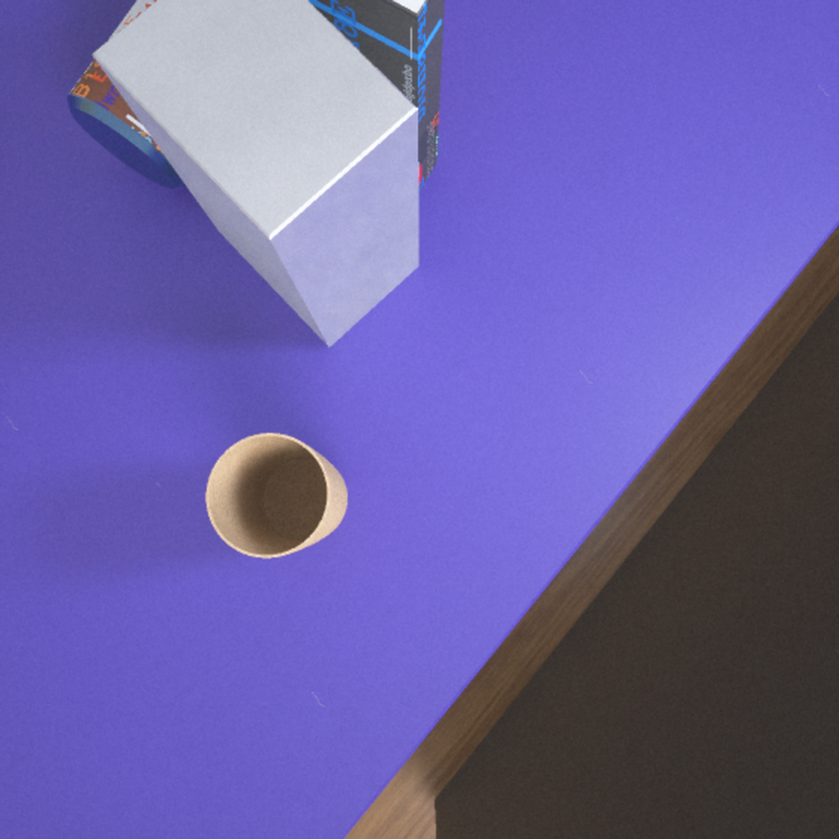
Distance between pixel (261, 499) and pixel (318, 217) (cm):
17.0
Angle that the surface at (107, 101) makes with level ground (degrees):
2
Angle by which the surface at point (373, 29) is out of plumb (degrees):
0
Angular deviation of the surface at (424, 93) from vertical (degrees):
0
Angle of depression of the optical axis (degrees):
82
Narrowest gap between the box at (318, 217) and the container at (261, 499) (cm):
5.8
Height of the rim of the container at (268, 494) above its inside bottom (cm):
8.7
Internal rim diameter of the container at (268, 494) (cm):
4.8
